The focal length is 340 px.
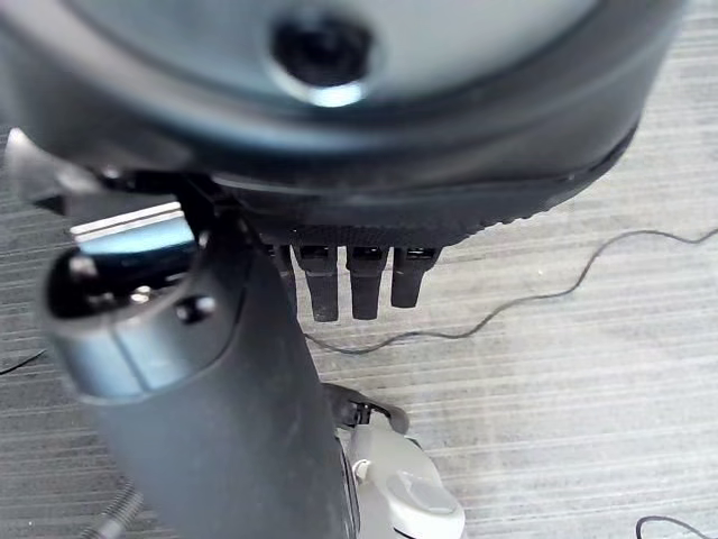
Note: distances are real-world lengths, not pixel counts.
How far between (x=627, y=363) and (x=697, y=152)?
1.396 feet

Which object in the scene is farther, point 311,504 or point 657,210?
point 657,210

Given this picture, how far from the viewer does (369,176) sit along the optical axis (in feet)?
0.177

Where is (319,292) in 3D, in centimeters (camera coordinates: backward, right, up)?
(-16.7, -1.9, -0.5)

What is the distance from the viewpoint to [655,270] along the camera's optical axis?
2.023 feet

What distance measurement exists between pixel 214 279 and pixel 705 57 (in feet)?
3.394

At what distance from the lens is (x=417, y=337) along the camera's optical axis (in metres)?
0.641

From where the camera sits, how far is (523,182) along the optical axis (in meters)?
0.061

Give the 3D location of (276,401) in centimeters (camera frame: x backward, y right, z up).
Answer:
(-6.3, -1.5, -2.2)

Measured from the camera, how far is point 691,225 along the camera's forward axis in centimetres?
62.0

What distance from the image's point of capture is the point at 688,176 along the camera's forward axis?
2.073 feet

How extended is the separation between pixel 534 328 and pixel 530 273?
0.102 meters

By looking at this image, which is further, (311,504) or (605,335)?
(605,335)

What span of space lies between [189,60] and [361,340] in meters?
0.630

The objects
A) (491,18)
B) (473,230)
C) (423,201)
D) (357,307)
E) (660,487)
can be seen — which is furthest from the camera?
(660,487)

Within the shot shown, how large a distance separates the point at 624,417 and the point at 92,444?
0.991m

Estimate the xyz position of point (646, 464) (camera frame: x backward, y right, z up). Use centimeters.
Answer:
(-57.8, 49.5, -31.3)

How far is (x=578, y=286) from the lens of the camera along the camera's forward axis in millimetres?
625

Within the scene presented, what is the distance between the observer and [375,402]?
2.068 ft

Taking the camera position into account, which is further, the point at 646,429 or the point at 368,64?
the point at 646,429

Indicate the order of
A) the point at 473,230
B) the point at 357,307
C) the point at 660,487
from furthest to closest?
the point at 660,487
the point at 357,307
the point at 473,230

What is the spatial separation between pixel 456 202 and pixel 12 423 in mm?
1019

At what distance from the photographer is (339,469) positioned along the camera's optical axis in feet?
0.283
